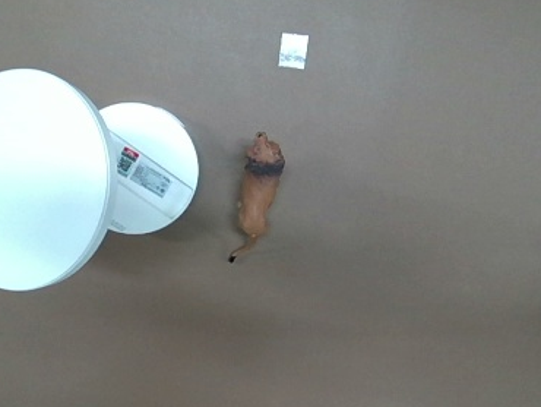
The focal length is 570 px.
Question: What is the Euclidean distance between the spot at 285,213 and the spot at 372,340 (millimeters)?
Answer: Roughly 159 mm in a straight line.

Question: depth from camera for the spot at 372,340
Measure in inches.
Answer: I'd estimate 22.8 in.

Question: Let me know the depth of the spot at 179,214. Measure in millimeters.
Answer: Close to 511 mm.

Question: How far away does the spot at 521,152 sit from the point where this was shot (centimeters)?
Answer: 56.2 cm or so.

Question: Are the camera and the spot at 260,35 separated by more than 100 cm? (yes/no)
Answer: no

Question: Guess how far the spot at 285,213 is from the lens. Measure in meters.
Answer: It's roughly 0.550 m from the lens.

